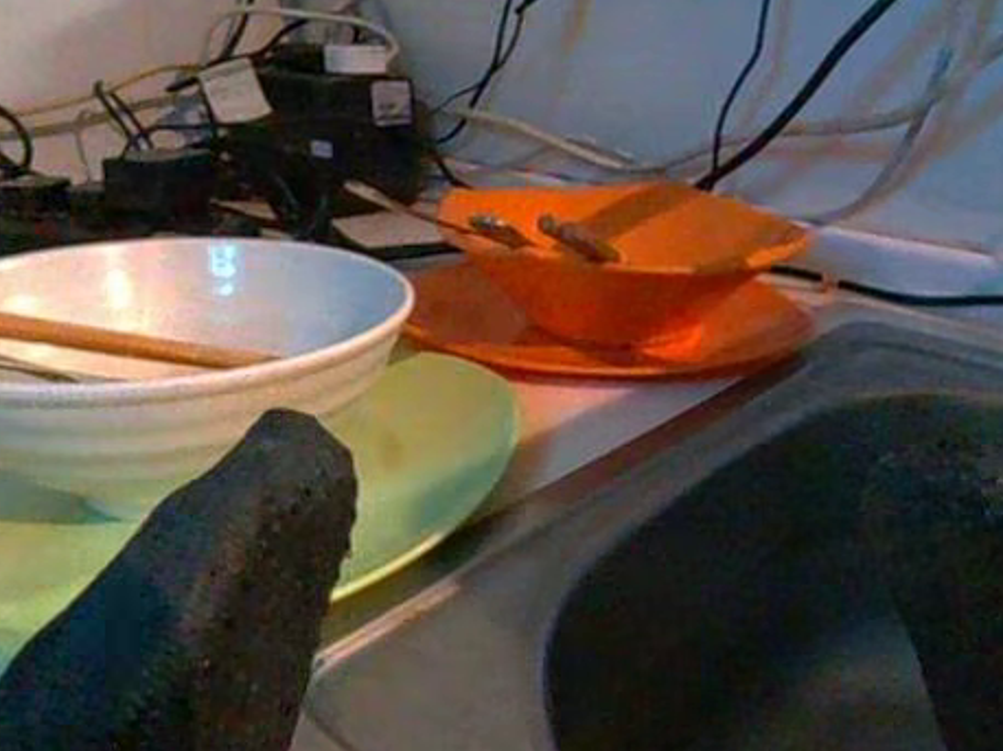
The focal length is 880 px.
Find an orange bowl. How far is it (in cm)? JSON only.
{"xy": [688, 246], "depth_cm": 49.2}
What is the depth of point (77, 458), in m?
0.226
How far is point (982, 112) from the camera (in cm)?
46.1
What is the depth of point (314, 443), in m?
0.093
